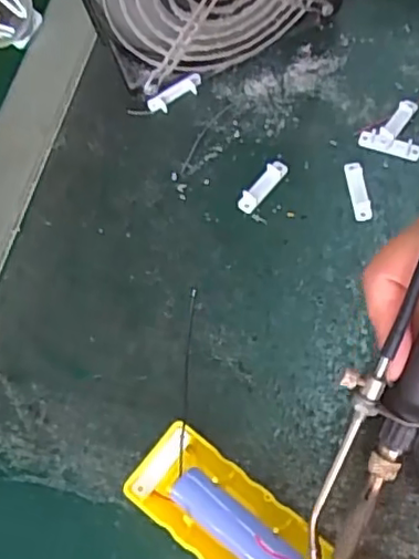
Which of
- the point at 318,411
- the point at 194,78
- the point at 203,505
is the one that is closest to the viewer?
the point at 203,505

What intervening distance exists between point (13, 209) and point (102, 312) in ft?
0.287

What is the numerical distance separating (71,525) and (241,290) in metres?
0.145

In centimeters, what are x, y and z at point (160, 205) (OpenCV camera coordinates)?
(-2.7, -4.4, 39.9)

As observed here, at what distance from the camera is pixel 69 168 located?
41.9 cm

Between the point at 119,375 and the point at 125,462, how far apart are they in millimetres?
45

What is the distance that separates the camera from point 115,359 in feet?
1.200

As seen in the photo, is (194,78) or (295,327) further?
(194,78)

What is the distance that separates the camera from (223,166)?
402mm

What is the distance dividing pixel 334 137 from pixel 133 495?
230 mm

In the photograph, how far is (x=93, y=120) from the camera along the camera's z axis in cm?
43.1

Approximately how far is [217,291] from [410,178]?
129 millimetres

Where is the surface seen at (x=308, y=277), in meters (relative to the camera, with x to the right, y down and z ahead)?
(0.055, -0.001, 0.365)

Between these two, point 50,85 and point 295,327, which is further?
point 50,85

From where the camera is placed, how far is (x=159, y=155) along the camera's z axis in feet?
1.354

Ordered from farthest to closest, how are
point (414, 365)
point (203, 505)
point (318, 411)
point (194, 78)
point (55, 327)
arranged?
point (194, 78), point (55, 327), point (318, 411), point (203, 505), point (414, 365)

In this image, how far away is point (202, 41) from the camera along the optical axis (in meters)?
0.398

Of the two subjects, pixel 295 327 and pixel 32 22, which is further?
pixel 32 22

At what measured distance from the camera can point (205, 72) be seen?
1.383 feet

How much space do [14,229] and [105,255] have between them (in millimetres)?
57

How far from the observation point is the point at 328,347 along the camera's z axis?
0.349 m

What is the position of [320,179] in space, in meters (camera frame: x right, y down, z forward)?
(0.066, -0.059, 0.390)

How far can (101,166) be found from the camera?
41.5 centimetres
